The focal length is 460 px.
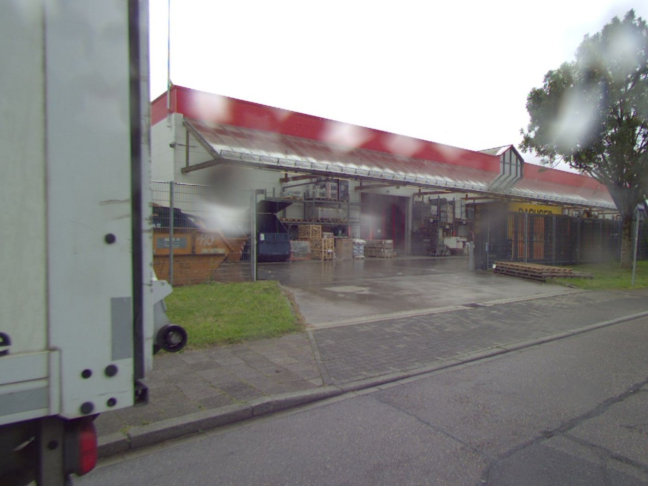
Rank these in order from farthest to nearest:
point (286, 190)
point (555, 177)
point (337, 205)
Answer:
point (555, 177)
point (337, 205)
point (286, 190)

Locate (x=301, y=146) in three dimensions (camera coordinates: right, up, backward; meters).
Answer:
(-1.44, 6.00, -30.29)

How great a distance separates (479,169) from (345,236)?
57.1 feet

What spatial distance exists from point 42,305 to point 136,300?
1464mm

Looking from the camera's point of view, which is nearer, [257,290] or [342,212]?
[257,290]

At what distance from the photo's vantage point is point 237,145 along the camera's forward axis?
2743 cm

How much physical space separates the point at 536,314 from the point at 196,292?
7.11 meters

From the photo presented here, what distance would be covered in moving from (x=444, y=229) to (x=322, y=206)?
12.2 meters

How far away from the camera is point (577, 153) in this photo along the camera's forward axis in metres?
20.1

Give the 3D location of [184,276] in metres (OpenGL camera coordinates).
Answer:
(-3.57, -0.83, -12.34)

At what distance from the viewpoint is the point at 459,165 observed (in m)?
39.3

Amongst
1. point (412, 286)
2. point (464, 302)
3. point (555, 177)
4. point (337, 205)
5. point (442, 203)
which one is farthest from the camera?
point (555, 177)

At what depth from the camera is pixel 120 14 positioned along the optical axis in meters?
1.26

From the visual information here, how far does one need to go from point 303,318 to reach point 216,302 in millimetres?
1772

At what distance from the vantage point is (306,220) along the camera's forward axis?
28.5 metres

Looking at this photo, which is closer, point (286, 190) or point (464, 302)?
point (464, 302)

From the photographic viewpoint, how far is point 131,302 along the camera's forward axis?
8682 mm

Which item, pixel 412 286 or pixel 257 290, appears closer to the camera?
pixel 257 290

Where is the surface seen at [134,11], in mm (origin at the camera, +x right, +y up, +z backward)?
(-500, 591, -1282)

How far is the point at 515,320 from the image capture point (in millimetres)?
8586

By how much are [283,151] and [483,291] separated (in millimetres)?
19829

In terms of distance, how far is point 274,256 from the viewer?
23653mm

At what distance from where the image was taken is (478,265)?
741 inches
